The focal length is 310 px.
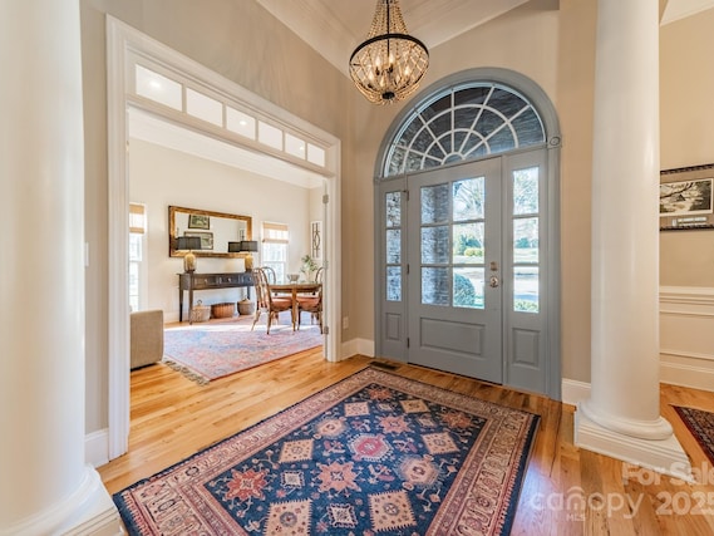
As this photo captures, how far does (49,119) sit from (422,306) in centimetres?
290

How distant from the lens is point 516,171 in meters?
2.62

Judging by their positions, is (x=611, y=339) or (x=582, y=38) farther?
(x=582, y=38)

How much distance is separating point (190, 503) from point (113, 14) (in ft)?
8.52

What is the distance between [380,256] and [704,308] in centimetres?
275

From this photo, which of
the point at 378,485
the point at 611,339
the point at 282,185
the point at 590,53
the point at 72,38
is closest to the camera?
the point at 72,38

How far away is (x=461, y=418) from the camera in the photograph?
2.15m

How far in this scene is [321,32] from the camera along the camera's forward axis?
9.83 ft

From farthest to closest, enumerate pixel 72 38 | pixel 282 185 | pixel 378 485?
1. pixel 282 185
2. pixel 378 485
3. pixel 72 38

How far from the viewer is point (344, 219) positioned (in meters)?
3.47

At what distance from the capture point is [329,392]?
255 centimetres

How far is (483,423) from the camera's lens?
2.09 meters

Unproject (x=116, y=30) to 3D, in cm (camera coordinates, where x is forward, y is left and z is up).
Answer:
(169, 136, 133)

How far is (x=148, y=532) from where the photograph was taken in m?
1.21

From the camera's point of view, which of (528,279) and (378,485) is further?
(528,279)

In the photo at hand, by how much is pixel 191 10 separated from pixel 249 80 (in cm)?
52

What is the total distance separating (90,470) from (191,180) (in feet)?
18.2

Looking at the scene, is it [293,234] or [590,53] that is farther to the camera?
[293,234]

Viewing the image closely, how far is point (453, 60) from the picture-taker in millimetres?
2968

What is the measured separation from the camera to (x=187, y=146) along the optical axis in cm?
551

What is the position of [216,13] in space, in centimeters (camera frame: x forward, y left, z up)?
(221, 103, 186)

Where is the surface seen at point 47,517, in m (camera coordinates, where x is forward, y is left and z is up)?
(0.99, 1.03, -0.83)

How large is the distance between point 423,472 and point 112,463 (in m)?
1.69
